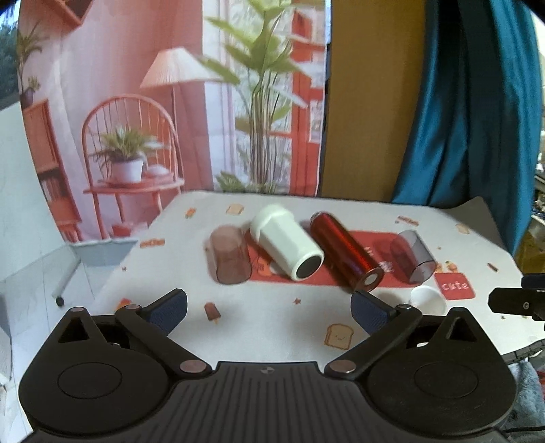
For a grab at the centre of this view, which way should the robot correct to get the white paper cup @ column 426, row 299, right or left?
right
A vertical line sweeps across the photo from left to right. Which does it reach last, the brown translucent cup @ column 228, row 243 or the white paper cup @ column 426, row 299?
the white paper cup
